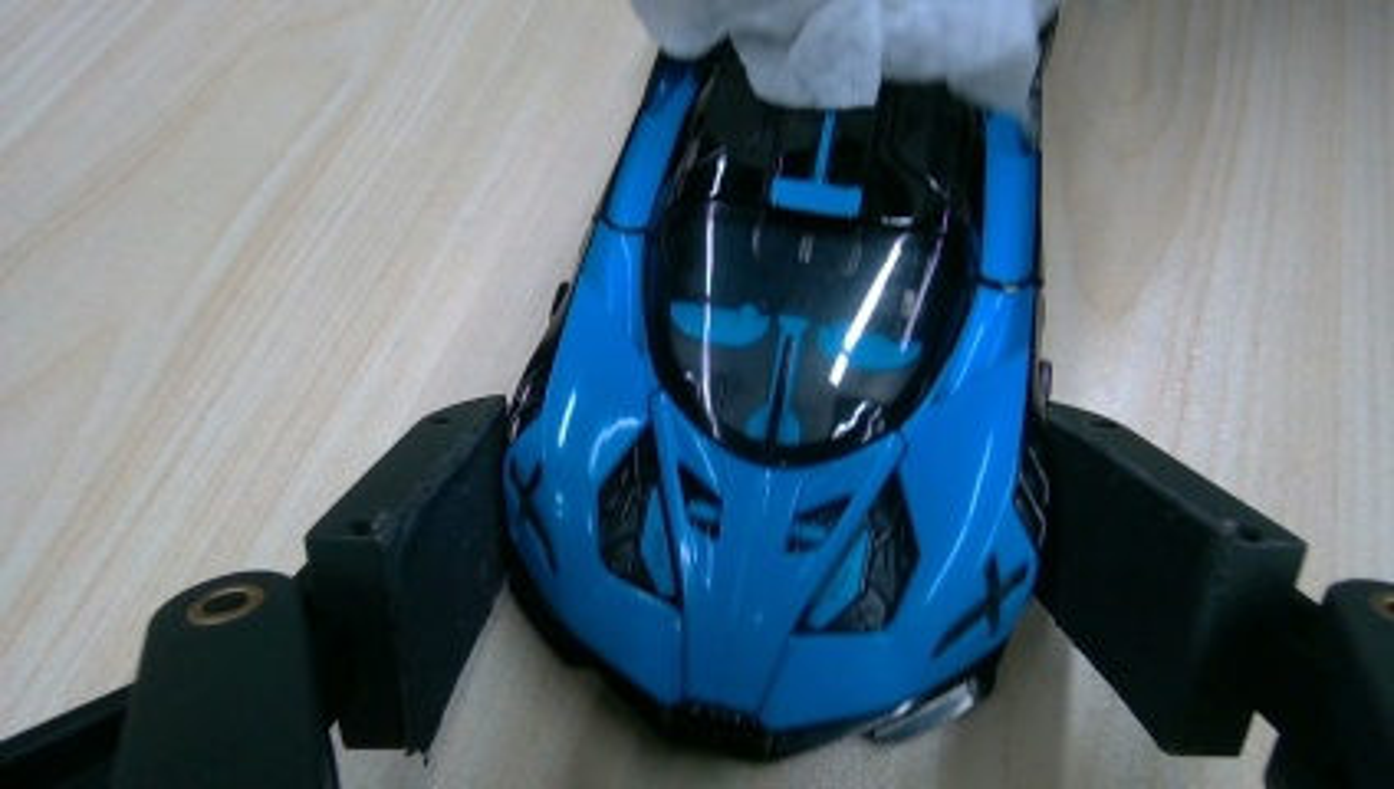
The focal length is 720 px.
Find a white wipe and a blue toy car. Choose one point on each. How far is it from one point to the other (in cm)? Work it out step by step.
White wipe: pixel (820, 47), depth ~ 8.5 cm
Blue toy car: pixel (777, 481), depth ~ 7.6 cm
Offset in the image plane ~ 5.1 cm
Depth offset = 8.5 - 7.6 = 0.9 cm
Total distance = sqrt(offset in the image plane**2 + depth offset**2) = sqrt(5.1**2 + 0.9**2) = 5.2 cm
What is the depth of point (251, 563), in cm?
10.9
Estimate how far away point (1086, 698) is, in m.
0.094
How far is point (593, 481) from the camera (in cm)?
7.9
